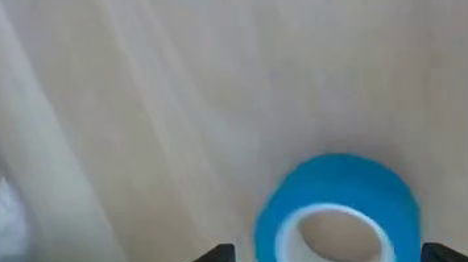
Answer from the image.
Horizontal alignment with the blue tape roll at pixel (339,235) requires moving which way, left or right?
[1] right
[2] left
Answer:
1
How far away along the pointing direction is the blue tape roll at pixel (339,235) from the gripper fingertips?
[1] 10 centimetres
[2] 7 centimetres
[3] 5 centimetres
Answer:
2
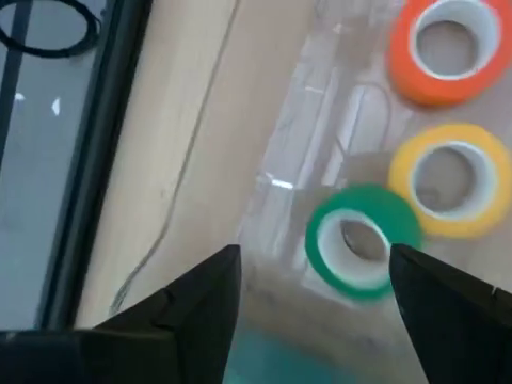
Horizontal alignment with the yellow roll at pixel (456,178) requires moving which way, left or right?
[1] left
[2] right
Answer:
2
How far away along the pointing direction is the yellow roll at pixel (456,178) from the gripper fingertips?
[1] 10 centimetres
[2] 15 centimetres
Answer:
1
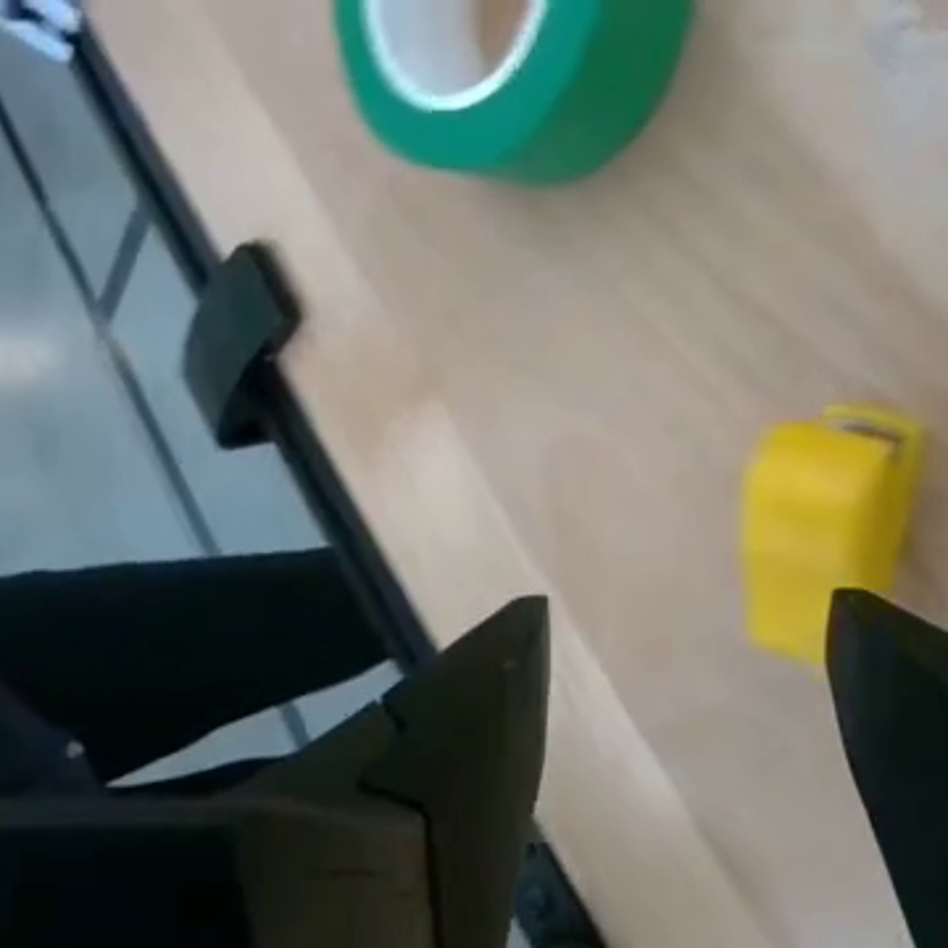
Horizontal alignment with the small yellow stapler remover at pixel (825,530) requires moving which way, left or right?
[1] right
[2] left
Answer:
1
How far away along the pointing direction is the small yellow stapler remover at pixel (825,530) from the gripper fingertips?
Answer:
1 centimetre
